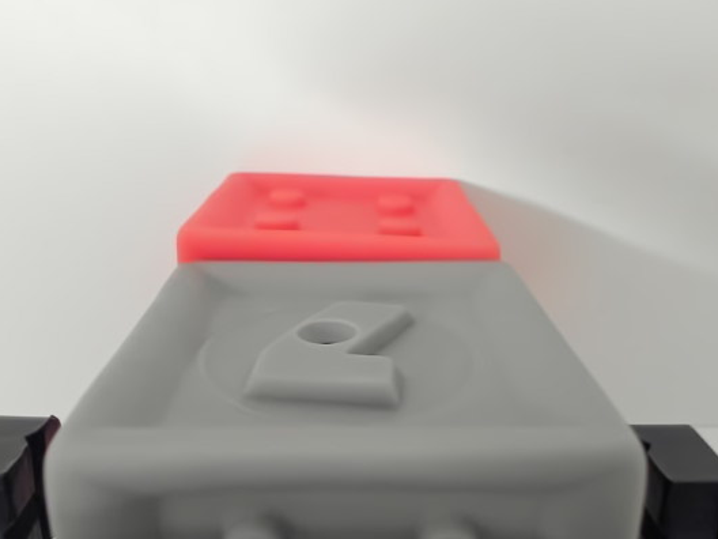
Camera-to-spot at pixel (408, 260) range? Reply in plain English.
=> From the lens, the spot at pixel (408, 260) is about 0.11 m away.
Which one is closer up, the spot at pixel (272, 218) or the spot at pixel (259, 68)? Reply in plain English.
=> Of the spot at pixel (272, 218) and the spot at pixel (259, 68), the lower depth value goes to the spot at pixel (272, 218).
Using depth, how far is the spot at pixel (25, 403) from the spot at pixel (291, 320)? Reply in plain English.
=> The 3D distance between the spot at pixel (25, 403) and the spot at pixel (291, 320) comes to 0.12 m.
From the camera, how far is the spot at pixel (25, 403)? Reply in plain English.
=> From the viewpoint of this photo, the spot at pixel (25, 403) is 0.18 m away.
